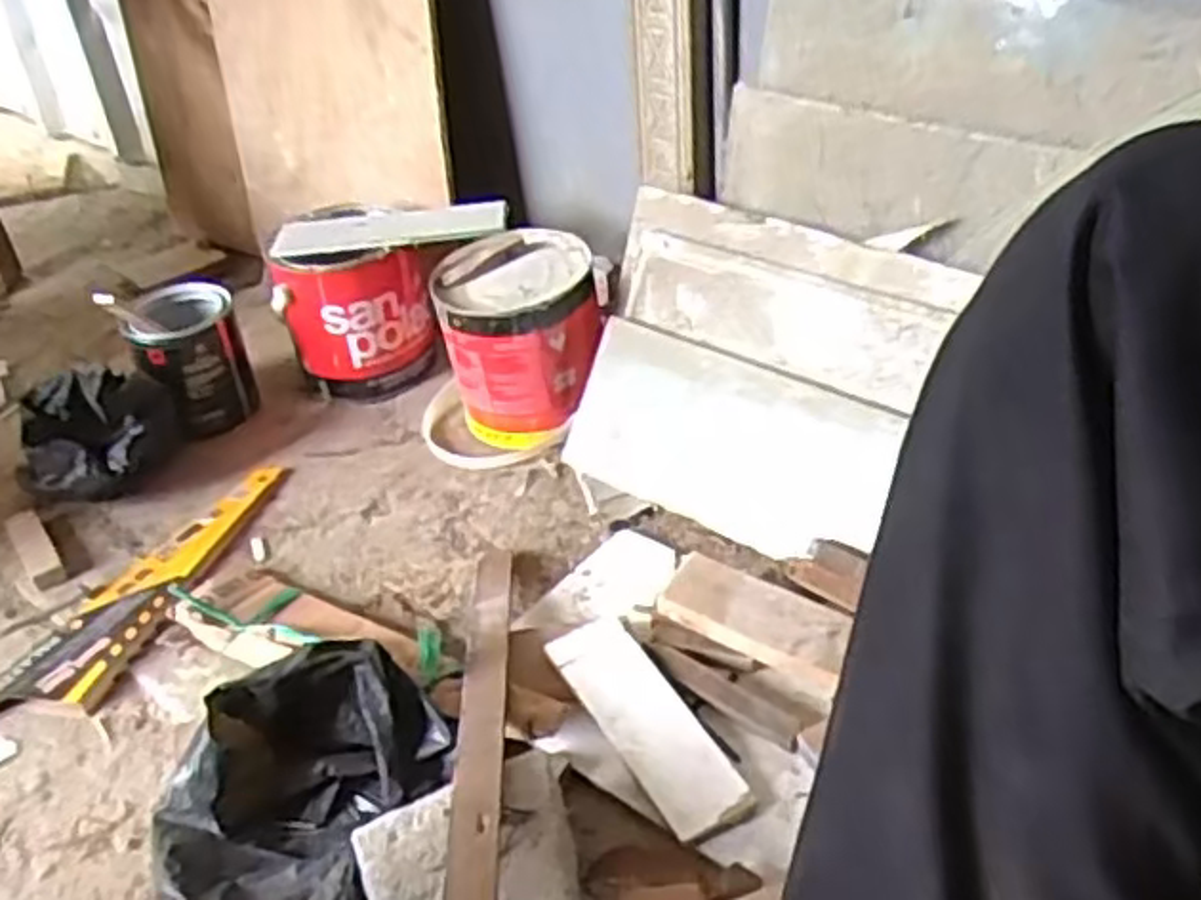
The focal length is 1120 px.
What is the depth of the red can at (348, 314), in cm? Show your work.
Edges: (358, 204), (358, 399)
Actual span ~ 20.4 cm
Apparent span = 399 - 204 = 195 px
Depth = focal length * actual span / apparent span = 1120 * 20.4 / 195 = 117.2 cm
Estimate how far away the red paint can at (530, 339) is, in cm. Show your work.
Edges: (519, 229), (519, 450)
Actual span ~ 21.4 cm
Apparent span = 450 - 229 = 221 px
Depth = focal length * actual span / apparent span = 1120 * 21.4 / 221 = 108.5 cm
